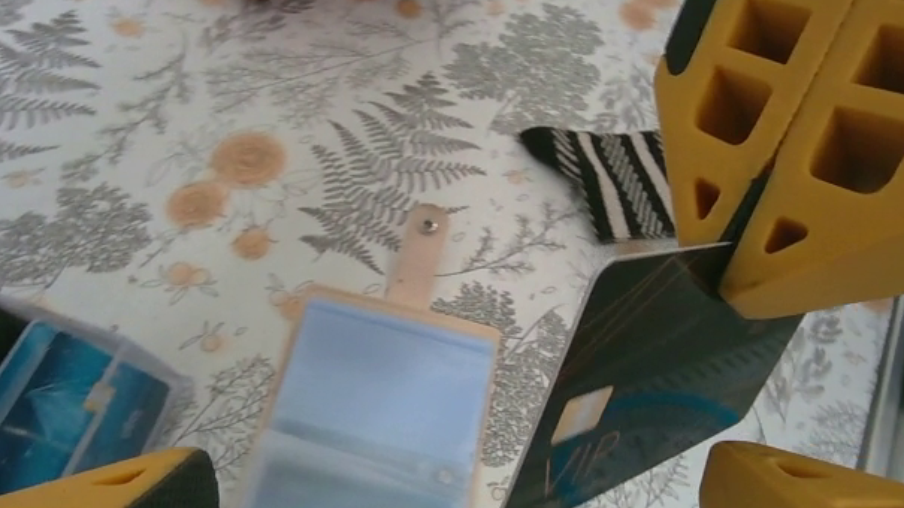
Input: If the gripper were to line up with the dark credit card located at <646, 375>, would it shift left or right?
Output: right
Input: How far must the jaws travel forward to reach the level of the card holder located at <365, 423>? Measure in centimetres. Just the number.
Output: 14.1
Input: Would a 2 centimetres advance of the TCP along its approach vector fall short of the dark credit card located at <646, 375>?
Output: No.
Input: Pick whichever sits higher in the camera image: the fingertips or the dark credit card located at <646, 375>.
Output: The dark credit card located at <646, 375>.
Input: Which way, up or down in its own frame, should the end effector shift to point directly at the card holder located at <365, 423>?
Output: down
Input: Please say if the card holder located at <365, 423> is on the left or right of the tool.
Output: left
